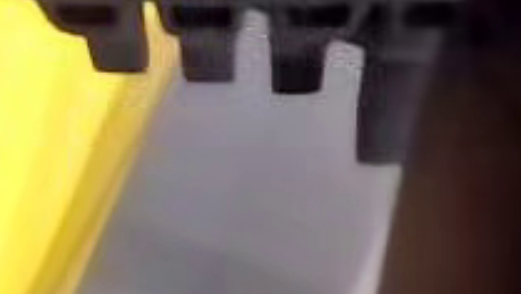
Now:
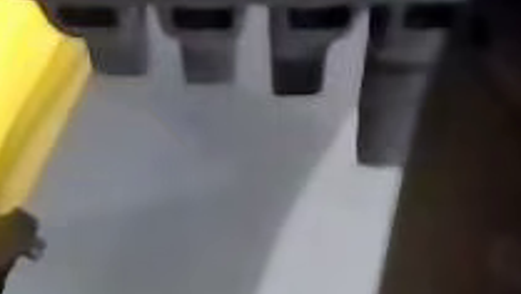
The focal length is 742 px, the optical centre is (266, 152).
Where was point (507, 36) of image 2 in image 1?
on the gripper
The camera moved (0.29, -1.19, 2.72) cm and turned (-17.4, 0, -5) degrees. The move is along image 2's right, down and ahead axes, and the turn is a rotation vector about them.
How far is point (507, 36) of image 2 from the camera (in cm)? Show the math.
In image 1: it moves with the camera, so can't triangulate
Depth ~ 5.7 cm
